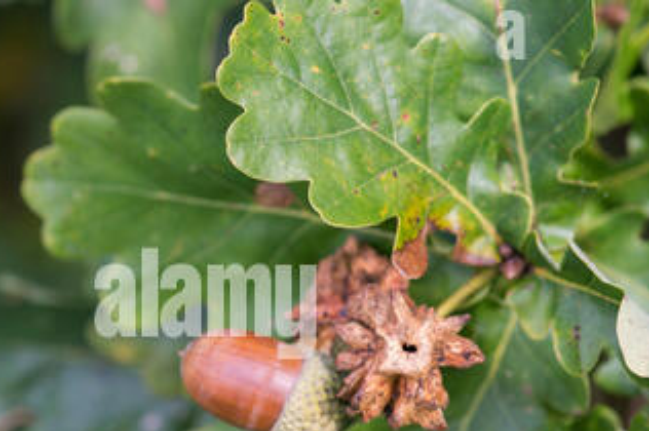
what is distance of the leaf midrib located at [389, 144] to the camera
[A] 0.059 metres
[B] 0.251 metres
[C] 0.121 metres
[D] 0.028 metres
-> [B] 0.251 metres
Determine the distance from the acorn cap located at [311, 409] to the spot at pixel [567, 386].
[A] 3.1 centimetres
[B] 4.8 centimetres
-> [B] 4.8 centimetres
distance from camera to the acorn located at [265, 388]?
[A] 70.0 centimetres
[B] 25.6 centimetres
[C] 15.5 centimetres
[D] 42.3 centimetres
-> [B] 25.6 centimetres
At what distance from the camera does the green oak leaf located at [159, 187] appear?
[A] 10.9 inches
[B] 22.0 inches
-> [A] 10.9 inches
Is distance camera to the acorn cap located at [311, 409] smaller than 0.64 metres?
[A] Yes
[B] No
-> [A] Yes
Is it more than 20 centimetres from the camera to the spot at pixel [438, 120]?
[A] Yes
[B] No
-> [A] Yes
